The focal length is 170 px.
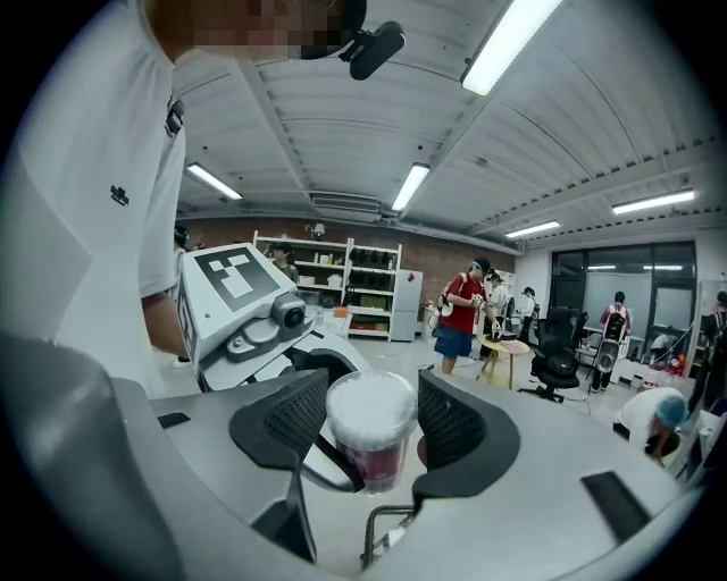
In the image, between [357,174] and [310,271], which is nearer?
[357,174]

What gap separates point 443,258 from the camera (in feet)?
13.64

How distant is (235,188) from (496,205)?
209.45 inches

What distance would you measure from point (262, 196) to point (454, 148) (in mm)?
3833

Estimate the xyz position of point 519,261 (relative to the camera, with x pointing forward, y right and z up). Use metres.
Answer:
(4.072, 4.325, 0.830)

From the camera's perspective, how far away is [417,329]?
13.914 ft

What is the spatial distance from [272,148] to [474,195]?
10.727ft

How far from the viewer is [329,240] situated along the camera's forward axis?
13.086 feet

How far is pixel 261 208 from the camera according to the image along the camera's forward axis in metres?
3.73

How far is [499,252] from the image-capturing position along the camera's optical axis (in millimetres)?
4190

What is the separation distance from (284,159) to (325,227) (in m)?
2.16

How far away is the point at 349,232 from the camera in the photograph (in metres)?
4.01

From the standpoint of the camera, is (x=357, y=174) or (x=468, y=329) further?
(x=357, y=174)

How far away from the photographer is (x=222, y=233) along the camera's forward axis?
3686 millimetres

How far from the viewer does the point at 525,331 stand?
347.9cm

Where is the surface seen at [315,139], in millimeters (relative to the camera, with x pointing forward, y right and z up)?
(1702, -705, 1907)

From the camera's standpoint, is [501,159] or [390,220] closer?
[501,159]

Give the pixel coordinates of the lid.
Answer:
(369,397)
